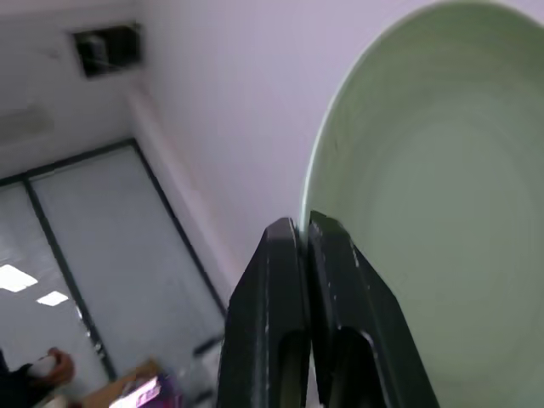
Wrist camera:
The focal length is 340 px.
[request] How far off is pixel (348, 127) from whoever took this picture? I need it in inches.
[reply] The z-distance from the camera to pixel (348, 127) is 4.5 inches.
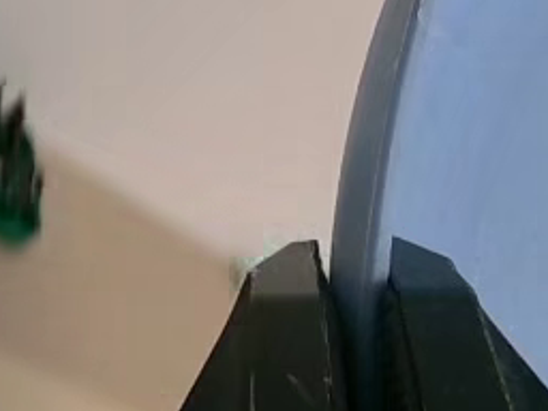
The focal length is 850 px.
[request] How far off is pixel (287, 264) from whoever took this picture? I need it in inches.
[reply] The z-distance from the camera to pixel (287, 264) is 3.4 inches.
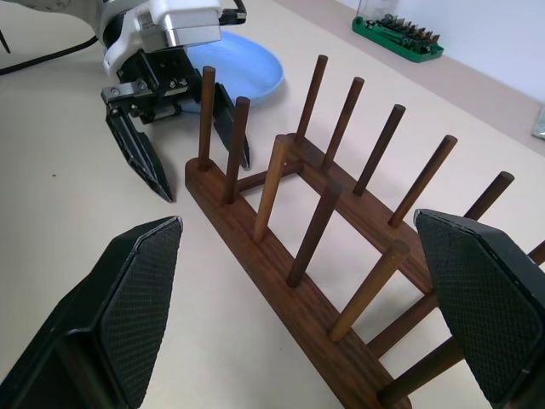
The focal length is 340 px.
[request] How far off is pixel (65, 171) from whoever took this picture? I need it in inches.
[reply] The z-distance from the camera to pixel (65, 171) is 9.8 inches.
